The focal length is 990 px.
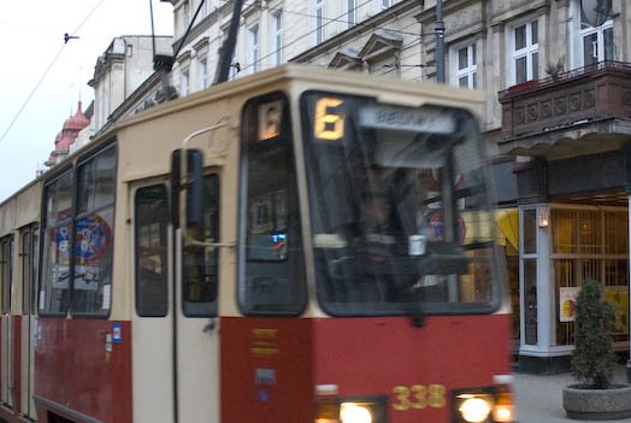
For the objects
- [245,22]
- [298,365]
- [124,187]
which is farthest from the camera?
[245,22]

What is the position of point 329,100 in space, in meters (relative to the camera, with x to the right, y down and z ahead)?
(0.09, -0.66, 5.91)

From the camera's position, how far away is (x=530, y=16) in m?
21.5

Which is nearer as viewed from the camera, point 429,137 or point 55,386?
point 429,137

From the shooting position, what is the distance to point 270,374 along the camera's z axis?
5.80m

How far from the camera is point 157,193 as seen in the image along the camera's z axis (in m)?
7.22

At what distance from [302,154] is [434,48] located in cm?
2023

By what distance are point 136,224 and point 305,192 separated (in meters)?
2.16

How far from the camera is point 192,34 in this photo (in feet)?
147

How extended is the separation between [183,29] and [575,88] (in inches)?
1376

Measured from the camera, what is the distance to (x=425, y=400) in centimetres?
582

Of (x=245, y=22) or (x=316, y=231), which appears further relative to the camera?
(x=245, y=22)

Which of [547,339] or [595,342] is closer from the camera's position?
[595,342]

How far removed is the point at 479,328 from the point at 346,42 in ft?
82.4

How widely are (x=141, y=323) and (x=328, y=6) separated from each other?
2602cm

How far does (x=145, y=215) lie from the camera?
24.2 feet

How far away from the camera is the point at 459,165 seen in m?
6.34

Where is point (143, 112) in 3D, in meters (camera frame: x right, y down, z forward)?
(-1.25, -0.72, 7.47)

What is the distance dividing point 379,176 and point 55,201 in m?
5.00

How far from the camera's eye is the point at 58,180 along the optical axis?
9.94 meters

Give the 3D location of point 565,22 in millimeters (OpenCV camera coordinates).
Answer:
(5218, -3958, 20382)

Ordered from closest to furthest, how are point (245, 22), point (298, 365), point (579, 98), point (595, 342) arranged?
1. point (298, 365)
2. point (595, 342)
3. point (579, 98)
4. point (245, 22)

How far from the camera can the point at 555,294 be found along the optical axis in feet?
68.4
